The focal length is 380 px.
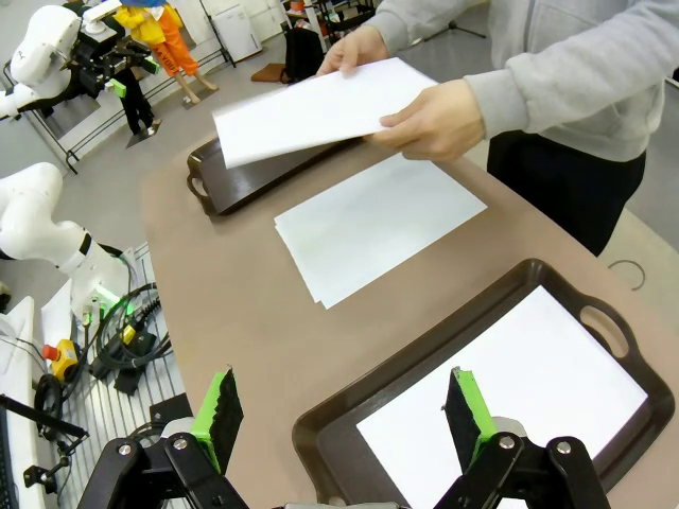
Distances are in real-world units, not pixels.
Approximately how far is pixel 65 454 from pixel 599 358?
96.5 centimetres

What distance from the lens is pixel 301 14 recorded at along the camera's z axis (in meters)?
2.788

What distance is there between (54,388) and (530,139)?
1.192 m

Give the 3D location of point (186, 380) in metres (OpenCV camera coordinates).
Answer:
(-0.236, 0.173, 0.531)

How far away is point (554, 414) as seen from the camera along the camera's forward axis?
366 millimetres

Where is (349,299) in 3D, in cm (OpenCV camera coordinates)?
(1.1, 4.7, 53.9)

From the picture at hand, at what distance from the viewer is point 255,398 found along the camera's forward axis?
1.599 feet

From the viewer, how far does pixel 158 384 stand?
713mm

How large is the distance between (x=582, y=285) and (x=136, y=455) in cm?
52.8

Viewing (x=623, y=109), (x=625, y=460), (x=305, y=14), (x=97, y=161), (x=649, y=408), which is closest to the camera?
(x=625, y=460)

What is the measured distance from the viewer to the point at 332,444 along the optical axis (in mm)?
420

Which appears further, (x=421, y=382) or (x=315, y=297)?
(x=315, y=297)

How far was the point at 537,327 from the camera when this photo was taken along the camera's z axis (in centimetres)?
43.3

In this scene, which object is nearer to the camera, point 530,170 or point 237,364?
point 237,364

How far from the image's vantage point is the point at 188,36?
3.431 m

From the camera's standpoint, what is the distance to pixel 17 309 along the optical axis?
3.070 ft

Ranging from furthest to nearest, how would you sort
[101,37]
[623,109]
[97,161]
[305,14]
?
1. [97,161]
2. [305,14]
3. [101,37]
4. [623,109]

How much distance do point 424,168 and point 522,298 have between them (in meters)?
0.304

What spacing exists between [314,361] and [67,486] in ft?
2.326

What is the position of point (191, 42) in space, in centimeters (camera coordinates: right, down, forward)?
(-166.2, -246.9, 350.2)

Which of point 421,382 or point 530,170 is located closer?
point 421,382

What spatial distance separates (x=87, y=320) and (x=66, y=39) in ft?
2.115

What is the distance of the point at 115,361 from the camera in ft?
2.385
